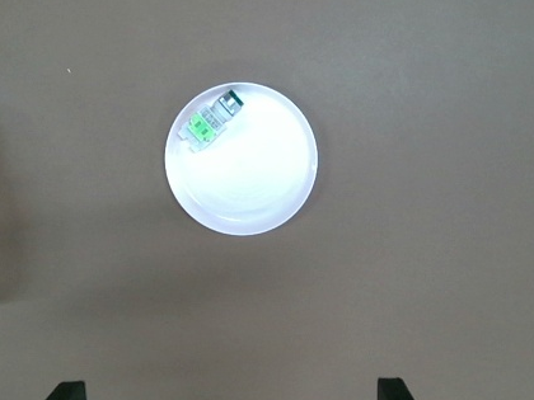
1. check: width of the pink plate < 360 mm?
Yes
